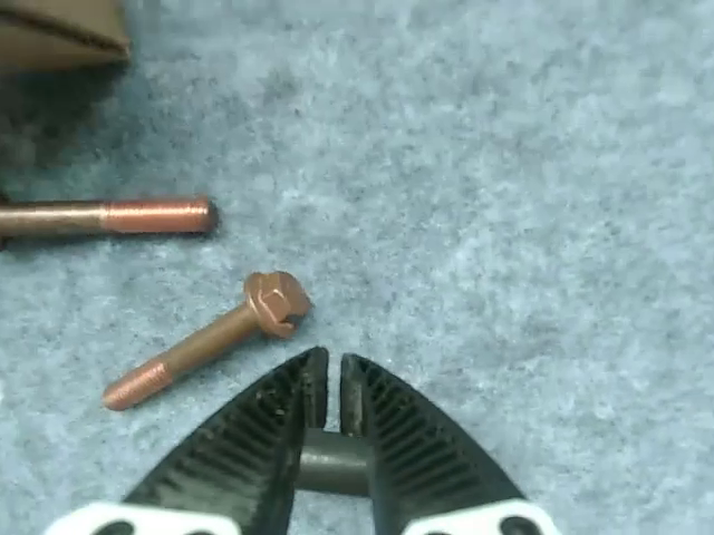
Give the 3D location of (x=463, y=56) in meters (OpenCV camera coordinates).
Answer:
(0.023, -0.053, 0.125)

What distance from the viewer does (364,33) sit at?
12.6 cm

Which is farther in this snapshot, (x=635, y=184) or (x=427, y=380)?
(x=427, y=380)

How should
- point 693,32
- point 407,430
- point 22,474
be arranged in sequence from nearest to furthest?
point 407,430
point 693,32
point 22,474

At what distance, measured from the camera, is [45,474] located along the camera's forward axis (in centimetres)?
17.4

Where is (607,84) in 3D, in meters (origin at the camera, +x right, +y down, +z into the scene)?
(0.058, -0.045, 0.123)

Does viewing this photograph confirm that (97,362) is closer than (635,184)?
No

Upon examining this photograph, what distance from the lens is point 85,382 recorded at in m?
0.163

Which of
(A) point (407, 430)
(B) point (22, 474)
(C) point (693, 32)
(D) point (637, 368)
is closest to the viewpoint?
(A) point (407, 430)

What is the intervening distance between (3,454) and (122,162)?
11.5 cm

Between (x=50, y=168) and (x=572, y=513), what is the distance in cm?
18.6

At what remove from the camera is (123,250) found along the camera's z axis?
14.9 centimetres

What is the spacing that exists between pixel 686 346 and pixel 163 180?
15.3 centimetres

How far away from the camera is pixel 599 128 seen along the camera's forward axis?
126 mm

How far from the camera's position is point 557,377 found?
145 mm

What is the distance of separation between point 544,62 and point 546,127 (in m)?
0.015

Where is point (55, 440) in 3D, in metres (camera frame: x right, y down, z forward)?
(-0.106, 0.058, 0.170)

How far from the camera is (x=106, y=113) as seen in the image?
139 mm

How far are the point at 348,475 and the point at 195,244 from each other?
7.7cm

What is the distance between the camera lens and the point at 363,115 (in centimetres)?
13.1

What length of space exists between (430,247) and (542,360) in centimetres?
4.6

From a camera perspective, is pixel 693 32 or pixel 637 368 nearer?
pixel 693 32

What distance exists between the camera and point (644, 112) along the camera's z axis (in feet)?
0.408
